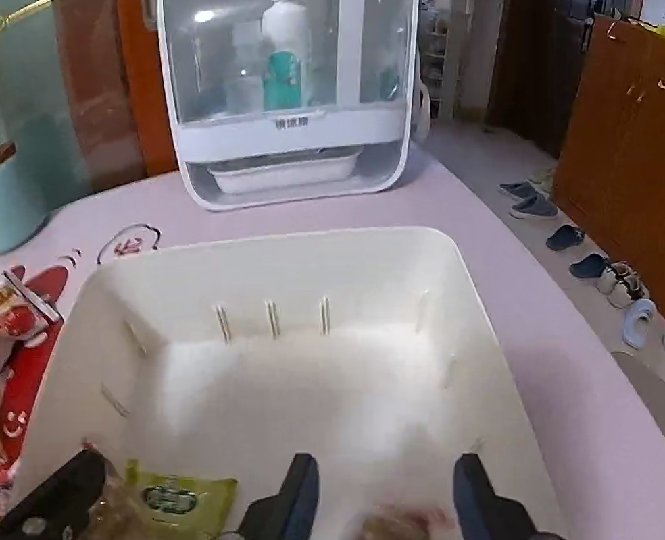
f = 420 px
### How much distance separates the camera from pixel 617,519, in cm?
Looks like 17.7 cm.

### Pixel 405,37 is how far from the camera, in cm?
The depth is 36.3 cm.

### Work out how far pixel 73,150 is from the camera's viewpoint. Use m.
About 0.549 m from the camera.

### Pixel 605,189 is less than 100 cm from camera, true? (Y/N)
N

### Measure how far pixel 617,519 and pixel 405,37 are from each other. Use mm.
Approximately 443 mm.

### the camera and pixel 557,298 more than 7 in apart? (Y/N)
Y

